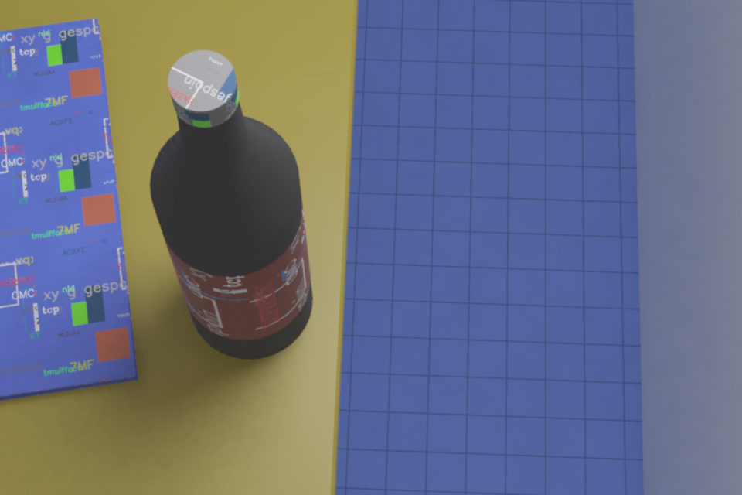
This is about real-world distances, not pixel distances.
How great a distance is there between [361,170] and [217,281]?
1.214 metres

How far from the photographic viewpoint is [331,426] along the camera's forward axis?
96.6 cm

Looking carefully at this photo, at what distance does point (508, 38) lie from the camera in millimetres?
2122

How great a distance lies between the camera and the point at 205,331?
3.142ft

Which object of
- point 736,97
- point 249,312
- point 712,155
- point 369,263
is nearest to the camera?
point 249,312

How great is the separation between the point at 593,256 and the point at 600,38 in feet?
1.002

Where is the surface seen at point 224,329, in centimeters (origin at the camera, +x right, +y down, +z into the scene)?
(-8.4, 4.7, 92.8)

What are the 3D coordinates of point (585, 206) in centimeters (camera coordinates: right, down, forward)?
(27.0, -5.1, 203.8)

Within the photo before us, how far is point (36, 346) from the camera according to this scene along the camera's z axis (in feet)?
3.197

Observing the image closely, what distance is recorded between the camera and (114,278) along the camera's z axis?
990mm

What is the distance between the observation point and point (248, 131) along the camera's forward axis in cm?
77.5

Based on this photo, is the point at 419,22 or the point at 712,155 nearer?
the point at 712,155

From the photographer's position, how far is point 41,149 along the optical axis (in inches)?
40.15

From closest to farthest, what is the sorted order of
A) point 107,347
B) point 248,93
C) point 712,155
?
point 107,347, point 248,93, point 712,155

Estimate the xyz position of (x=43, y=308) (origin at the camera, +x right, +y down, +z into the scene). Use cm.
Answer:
(-19.9, 3.7, 98.3)

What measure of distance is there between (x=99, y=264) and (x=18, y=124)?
11.0cm

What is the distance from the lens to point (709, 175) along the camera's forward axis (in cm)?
157.5

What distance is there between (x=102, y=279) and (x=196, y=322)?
7.2 cm

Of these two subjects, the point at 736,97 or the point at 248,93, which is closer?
the point at 248,93

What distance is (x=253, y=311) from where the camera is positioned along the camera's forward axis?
2.942 ft

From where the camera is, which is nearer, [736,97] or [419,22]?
[736,97]

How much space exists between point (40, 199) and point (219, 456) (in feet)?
0.650

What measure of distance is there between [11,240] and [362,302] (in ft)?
3.349
